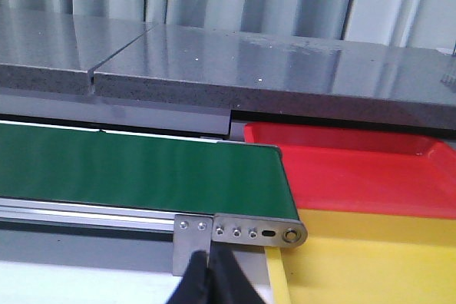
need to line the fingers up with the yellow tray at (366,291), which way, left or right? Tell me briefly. Easy: right.
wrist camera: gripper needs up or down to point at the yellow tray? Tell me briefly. Down, as the camera sees it.
